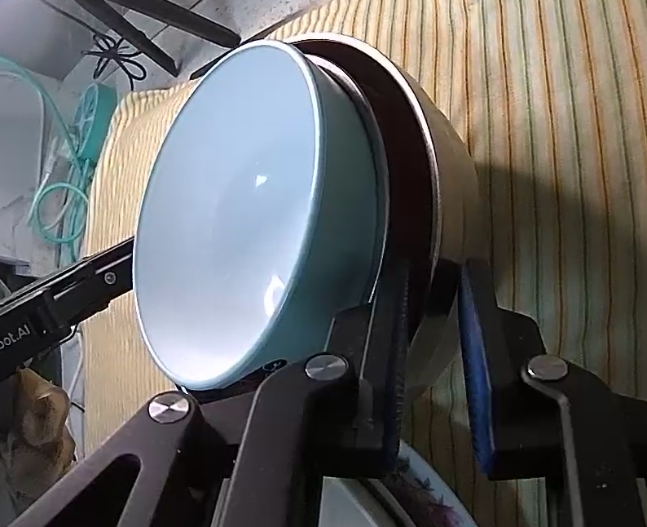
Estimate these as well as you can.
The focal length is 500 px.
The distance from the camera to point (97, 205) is 50.1 cm.
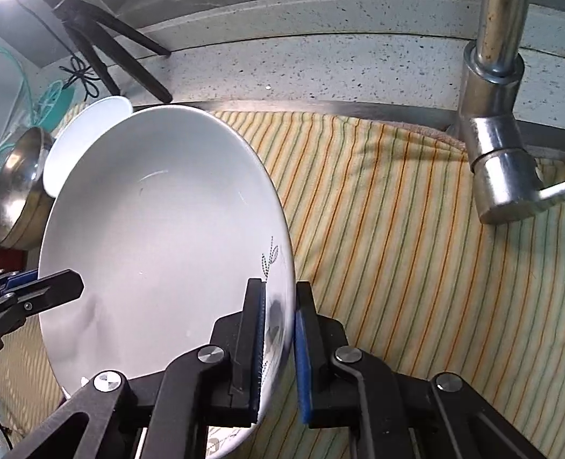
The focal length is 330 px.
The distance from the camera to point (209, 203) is 15.7 cm.
